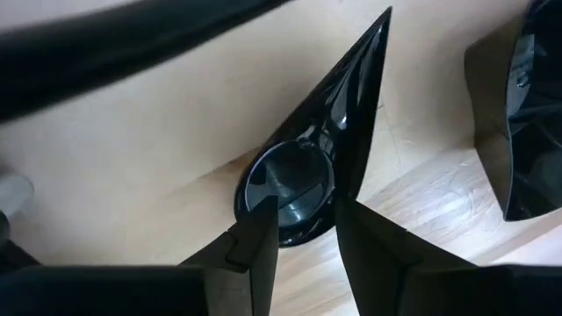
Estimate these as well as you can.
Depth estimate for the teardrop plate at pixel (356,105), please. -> around 10.7 centimetres
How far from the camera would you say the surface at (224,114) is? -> around 10.5 centimetres
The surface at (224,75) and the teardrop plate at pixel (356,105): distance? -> around 5.0 centimetres
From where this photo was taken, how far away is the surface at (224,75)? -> around 9.9 centimetres
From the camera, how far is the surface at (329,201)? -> around 11.9 centimetres
